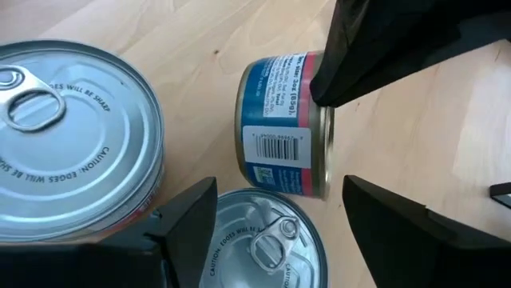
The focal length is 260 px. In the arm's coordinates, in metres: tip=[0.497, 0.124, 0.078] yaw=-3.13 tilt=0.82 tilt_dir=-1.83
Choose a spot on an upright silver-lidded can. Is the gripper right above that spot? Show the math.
Upright silver-lidded can: at (263, 239)
Going straight down, the gripper lands at: (250, 207)
Gap right in the picture ≈ 0.009 m
Gap up in the picture ≈ -0.017 m
Picture right, in the arm's axes = (cos(yaw), sin(yaw)) = (cos(-3.13), sin(-3.13)) = (-1.000, -0.012)
Picture up, in the arm's axes = (-sin(yaw), cos(yaw)) = (0.012, -1.000)
Move = gap right · picture right + gap up · picture up = 0.009 · (-1.000, -0.012) + (-0.017) · (0.012, -1.000) = (-0.009, 0.017) m
Goal = tip + move = (0.497, 0.124) + (-0.009, 0.017) = (0.488, 0.141) m
Distance to move = √((-0.009)² + 0.017²) = 0.019 m
Lined up (within 0.02 m)? 0.019 < 0.02, so yes
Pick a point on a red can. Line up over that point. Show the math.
Red can: at (72, 137)
Going straight down, the gripper lands at: (250, 207)
Gap right in the picture ≈ -0.086 m
Gap up in the picture ≈ 0.019 m
Picture right, in the arm's axes = (cos(yaw), sin(yaw)) = (cos(-3.13), sin(-3.13)) = (-1.000, -0.012)
Picture up, in the arm's axes = (-sin(yaw), cos(yaw)) = (0.012, -1.000)
Move = gap right · picture right + gap up · picture up = -0.086 · (-1.000, -0.012) + 0.019 · (0.012, -1.000) = (0.086, -0.018) m
Goal = tip + move = (0.497, 0.124) + (0.086, -0.018) = (0.583, 0.106) m
Distance to move = √(0.086² + (-0.018)²) = 0.088 m
Lined up to begin with (within 0.02 m)? 0.088 ≥ 0.02, so no
